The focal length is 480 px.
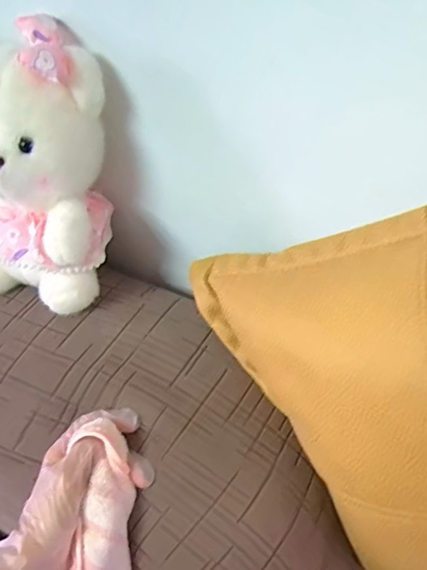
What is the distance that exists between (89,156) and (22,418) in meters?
0.239

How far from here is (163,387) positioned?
16.31 inches

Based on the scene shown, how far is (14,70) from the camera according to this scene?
1.214 ft

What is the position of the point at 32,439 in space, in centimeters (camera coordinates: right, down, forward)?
(-15.8, 13.6, 41.0)

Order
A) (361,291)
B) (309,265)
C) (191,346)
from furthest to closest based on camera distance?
(191,346), (309,265), (361,291)

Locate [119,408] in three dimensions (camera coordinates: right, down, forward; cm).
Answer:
(-8.1, 10.8, 40.6)

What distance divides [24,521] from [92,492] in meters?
0.054

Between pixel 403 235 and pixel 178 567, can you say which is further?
pixel 178 567

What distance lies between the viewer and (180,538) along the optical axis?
367mm

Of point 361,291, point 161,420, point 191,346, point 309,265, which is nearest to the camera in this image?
point 361,291

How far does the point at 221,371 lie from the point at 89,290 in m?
0.147

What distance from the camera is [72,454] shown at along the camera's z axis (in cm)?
36.8

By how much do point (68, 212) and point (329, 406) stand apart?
0.275m

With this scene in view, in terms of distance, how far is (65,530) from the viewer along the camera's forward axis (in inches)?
13.82

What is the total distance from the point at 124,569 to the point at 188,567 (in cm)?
5.5

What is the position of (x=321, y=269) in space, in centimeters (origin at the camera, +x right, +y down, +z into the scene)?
(7.9, -1.1, 34.9)

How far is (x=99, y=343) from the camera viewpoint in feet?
1.436

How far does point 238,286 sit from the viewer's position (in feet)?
1.323

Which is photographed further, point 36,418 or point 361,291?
point 36,418

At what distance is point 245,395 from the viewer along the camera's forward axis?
16.63 inches

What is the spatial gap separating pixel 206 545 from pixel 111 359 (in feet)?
0.577

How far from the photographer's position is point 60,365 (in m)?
0.424
